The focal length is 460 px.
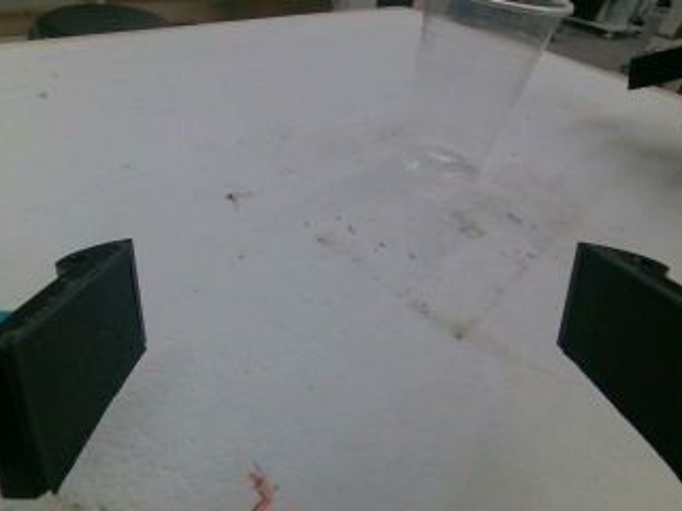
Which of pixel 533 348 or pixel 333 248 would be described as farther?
pixel 333 248

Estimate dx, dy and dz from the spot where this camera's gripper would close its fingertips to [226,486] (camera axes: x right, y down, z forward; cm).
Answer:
(-3.1, 5.2, 0.3)

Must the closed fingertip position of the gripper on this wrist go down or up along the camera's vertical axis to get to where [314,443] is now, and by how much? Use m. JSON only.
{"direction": "down", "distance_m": 0.046}

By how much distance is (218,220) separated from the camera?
202 millimetres

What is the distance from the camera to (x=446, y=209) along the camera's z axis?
0.245 m

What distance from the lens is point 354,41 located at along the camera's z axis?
0.475 m

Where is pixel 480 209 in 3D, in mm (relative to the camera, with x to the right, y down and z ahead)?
(74, -24, 251)

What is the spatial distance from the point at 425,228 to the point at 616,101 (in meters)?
0.360

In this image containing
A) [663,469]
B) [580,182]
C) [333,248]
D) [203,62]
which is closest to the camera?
[663,469]

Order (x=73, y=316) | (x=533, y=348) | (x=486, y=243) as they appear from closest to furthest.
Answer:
1. (x=73, y=316)
2. (x=533, y=348)
3. (x=486, y=243)

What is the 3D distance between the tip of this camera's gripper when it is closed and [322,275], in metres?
0.073

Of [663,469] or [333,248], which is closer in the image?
[663,469]

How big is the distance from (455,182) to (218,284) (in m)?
0.158

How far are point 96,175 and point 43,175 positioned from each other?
23 mm

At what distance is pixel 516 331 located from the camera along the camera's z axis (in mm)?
183

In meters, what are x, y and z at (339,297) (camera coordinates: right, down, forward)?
(-0.001, 0.016, 0.179)

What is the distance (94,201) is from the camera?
0.645ft

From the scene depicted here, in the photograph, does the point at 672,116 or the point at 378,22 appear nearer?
the point at 672,116

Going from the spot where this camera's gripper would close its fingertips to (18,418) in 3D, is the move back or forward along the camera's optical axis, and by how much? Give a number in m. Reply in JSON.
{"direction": "back", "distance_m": 0.057}

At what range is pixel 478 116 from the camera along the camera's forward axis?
0.254 metres

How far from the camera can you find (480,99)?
246 mm

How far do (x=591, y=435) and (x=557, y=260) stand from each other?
9.5 cm

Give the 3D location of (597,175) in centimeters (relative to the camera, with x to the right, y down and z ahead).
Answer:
(16.8, -5.3, 31.5)

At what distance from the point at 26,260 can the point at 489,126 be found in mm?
232

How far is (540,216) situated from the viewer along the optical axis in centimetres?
25.8

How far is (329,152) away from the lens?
0.890 ft
